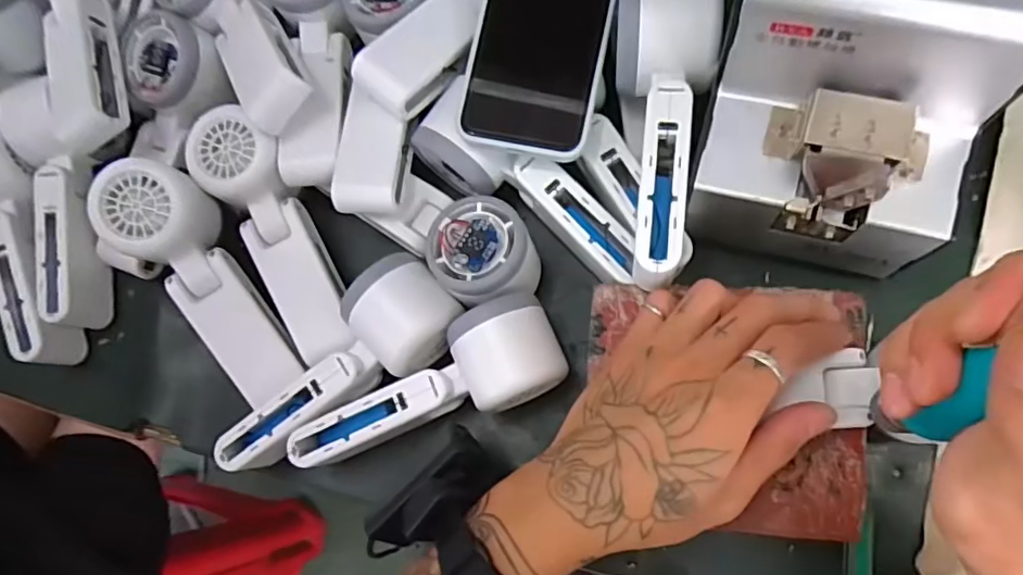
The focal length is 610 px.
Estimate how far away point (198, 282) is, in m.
0.353
